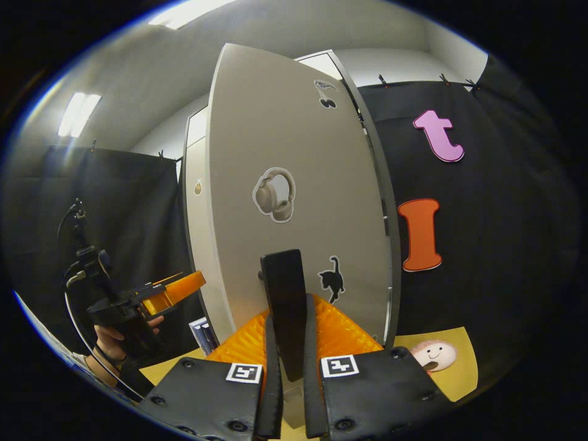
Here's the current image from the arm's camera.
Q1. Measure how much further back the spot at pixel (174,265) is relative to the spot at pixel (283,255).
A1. Something like 92.7 centimetres.

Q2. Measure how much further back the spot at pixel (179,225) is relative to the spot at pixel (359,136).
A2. Something like 89.2 centimetres.

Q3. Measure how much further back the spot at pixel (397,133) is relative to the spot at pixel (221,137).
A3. Something like 48.9 centimetres.

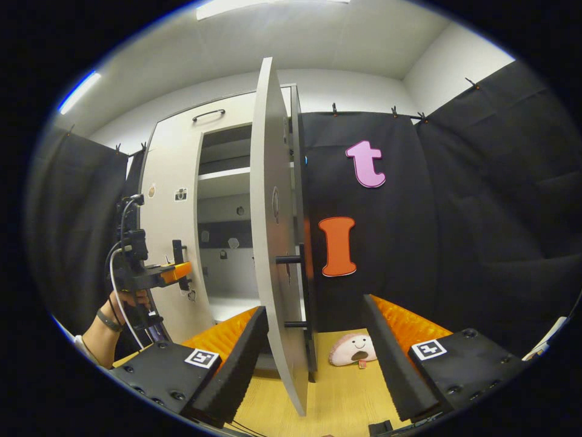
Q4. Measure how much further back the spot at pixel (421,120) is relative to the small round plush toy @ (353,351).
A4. Something like 38.5 centimetres.

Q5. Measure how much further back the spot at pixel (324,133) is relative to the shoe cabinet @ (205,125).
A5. Something like 42.3 centimetres.

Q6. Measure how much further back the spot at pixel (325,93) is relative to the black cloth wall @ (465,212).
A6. Something like 78.7 centimetres.

